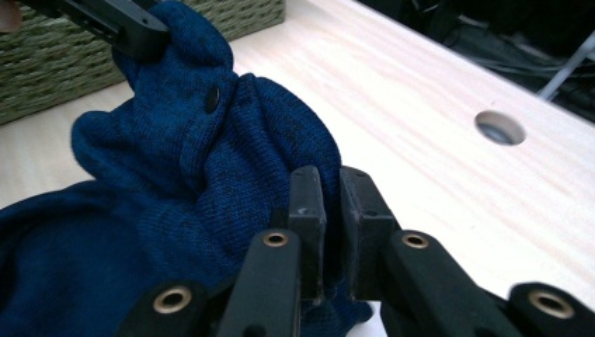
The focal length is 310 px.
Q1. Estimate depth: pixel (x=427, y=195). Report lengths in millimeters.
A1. I'd say 255 mm.

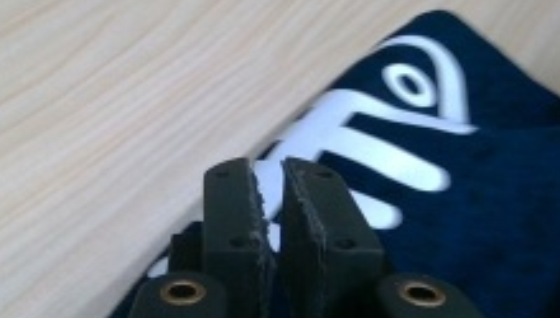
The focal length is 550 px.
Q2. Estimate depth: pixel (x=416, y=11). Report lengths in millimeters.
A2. I'd say 317 mm.

